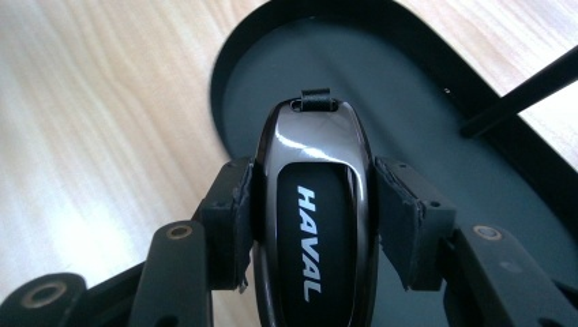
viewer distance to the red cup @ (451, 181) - no red cup visible
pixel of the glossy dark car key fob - (315, 203)
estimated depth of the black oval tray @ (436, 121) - 20.3 cm
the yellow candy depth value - not in the image
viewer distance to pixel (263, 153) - 8.4 cm
